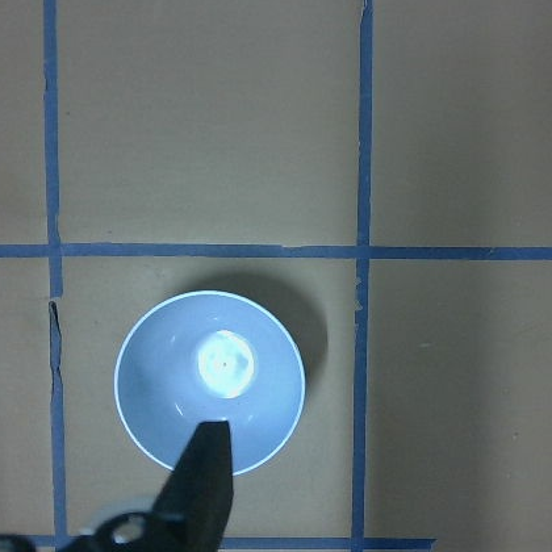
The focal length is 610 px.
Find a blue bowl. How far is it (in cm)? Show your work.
Position in the image: (207, 355)
Opposite edges: (114, 373), (304, 388)
Size in pixels = sqrt((304 - 114)^2 + (388 - 373)^2) = 191 px
Real size ≈ 13.9 cm
Distance from the camera = focal length * real size / size in pixels = 610 * 13.9 / 191 = 44.4 cm
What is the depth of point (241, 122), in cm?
47.4
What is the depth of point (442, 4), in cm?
46.6
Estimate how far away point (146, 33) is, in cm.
46.8
